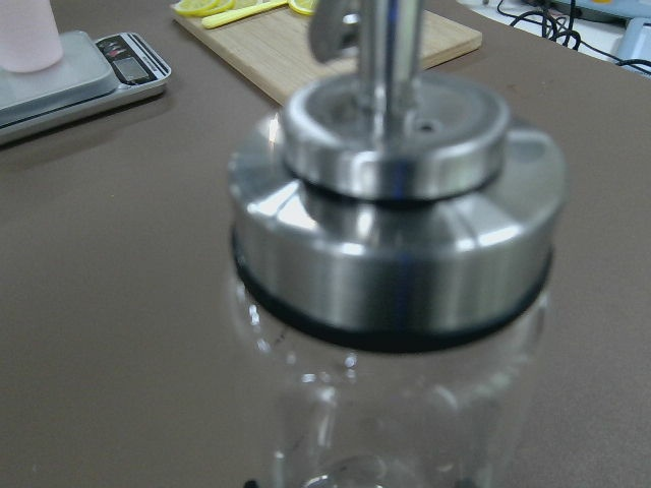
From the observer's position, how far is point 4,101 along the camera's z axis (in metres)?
0.411

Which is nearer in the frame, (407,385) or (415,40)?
(407,385)

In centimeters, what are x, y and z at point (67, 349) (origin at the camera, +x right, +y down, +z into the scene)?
(-15.1, 6.2, 27.3)

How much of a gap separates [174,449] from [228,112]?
31.7 cm

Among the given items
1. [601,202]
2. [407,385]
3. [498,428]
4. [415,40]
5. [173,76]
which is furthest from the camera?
[173,76]

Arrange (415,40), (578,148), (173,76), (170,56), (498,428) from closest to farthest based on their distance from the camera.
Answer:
(498,428), (415,40), (578,148), (173,76), (170,56)

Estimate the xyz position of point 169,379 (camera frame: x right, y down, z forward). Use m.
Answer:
(-0.086, 0.075, 0.256)

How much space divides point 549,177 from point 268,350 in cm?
24.9

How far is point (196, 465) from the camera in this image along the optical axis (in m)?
0.224

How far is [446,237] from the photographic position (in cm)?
30.1

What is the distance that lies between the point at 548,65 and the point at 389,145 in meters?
0.281

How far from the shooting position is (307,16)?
0.566 meters

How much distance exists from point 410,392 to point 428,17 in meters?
0.455

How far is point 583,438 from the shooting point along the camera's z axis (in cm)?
22.4

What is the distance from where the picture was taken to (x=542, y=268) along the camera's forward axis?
0.313 meters

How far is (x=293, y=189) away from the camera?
316mm

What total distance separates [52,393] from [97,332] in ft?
0.132

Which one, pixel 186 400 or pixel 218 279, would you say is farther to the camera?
pixel 218 279

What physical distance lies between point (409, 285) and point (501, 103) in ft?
0.652

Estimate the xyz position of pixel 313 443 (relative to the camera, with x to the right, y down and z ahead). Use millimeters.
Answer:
(-6, 98, 230)

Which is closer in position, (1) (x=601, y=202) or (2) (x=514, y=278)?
(2) (x=514, y=278)

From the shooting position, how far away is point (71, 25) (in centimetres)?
62.9

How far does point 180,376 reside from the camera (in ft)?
0.844
